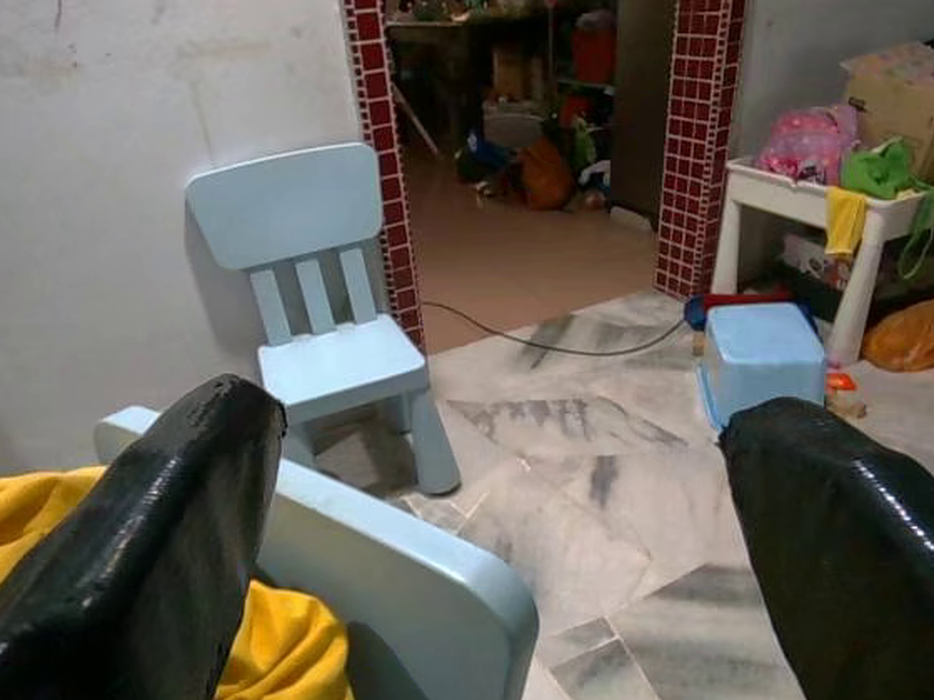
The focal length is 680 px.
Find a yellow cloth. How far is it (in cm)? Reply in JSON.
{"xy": [844, 204], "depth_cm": 135.4}
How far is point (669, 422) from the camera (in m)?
1.357
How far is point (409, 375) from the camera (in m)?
1.131
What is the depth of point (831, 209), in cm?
138.0
